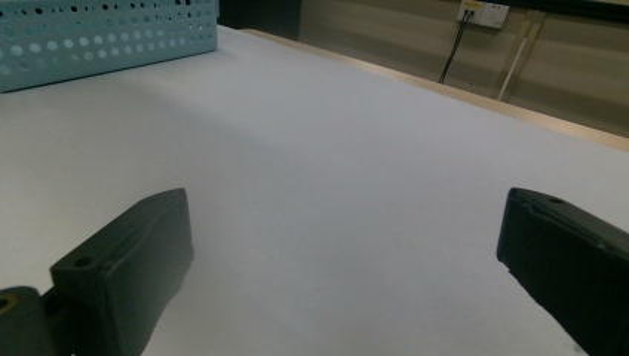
Check: the basket wall seen at (104, 37) nearer than 23 centimetres to camera? no
Estimate the distance between the camera and the point at (129, 131). 28.8 centimetres, roughly.
As seen in the photo, which lies farther from the camera: the point at (499, 180) or the point at (258, 246)? The point at (499, 180) is the more distant one.
How long would a straight line from the point at (527, 107) to the basket wall seen at (104, 37) be? Looks like 150.7 centimetres.
Where along the depth axis is the point at (150, 184), counting from the camera? Depth: 23.2 centimetres.
